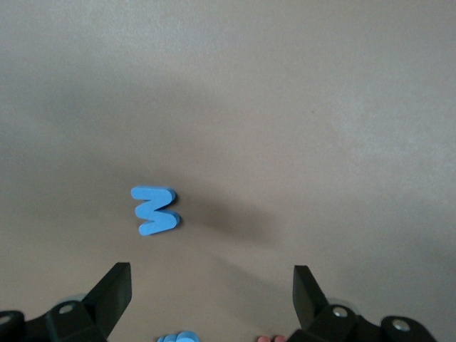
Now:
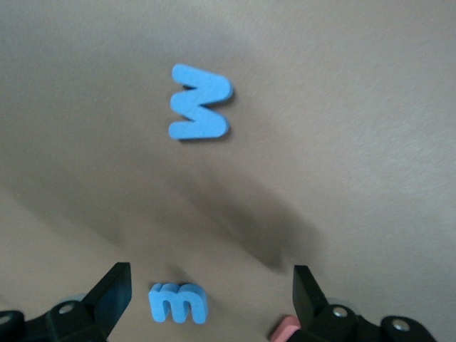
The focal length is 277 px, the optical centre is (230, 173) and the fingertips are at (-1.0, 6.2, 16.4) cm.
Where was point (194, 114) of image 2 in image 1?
[153, 217]
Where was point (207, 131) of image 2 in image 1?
[165, 226]
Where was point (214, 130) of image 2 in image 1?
[169, 224]
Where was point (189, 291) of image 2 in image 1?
[184, 337]
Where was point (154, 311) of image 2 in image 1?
out of view
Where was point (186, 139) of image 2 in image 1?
[152, 233]
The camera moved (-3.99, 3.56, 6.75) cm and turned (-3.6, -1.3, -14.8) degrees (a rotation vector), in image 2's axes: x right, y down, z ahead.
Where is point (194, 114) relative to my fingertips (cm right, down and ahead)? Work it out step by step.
Match in image 1: (153, 217)
Lens distortion: small
With the camera's turn undone = (153, 217) rotated by (3.6, 1.3, 14.8) degrees = (154, 179)
Disparity in y = 179 - 114 = 65 px
Pixels from centre = 179 - 173 = 6 px
Depth = (focal length * move down - pixels from centre * move ahead) / disparity = (277 * 3.56 - 6 * 6.75) / 65 = (986.12 - 40.5) / 65 = 945.62 / 65 = 14.5 cm
Right of the camera = (x - centre x) * depth / focal length = (194 - 230) * 14.5 / 277 = -1.9 cm
Down from the camera = (y - centre y) * depth / focal length = (114 - 173) * 14.5 / 277 = -3.1 cm
Offset = (right, down, depth) - fingertips = (-1.9, -3.1, 14.5) - (-1.0, 6.2, 16.4) = (-0.9, -9.3, -1.9) cm
Is that point where the fingertips would close? no
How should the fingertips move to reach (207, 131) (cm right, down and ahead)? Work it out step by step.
Match in image 1: (165, 226)
Lens distortion: small
With the camera's turn undone = (165, 226) rotated by (3.6, 1.3, 14.8) degrees = (163, 191)
Disparity in y = 191 - 131 = 60 px
Pixels from centre = 191 - 173 = 18 px
Depth = (focal length * move down - pixels from centre * move ahead) / disparity = (277 * 3.56 - 18 * 6.75) / 60 = (986.12 - 121.5) / 60 = 864.62 / 60 = 14.4 cm
Right of the camera = (x - centre x) * depth / focal length = (207 - 230) * 14.4 / 277 = -1.2 cm
Down from the camera = (y - centre y) * depth / focal length = (131 - 173) * 14.4 / 277 = -2.2 cm
Offset = (right, down, depth) - fingertips = (-1.2, -2.2, 14.4) - (-1.0, 6.2, 16.4) = (-0.2, -8.4, -2.0) cm
Is that point where the fingertips would close? no
